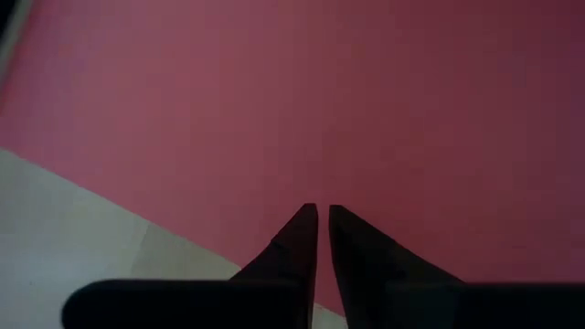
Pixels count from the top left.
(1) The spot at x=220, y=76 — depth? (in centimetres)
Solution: About 14.1 centimetres
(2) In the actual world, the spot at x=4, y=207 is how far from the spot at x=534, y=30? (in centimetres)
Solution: About 26.6 centimetres
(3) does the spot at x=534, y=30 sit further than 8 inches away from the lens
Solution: No
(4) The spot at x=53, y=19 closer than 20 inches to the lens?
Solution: Yes
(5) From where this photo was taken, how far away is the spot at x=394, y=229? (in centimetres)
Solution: About 12.0 centimetres
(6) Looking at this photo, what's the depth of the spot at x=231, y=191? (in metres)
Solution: About 0.134 metres
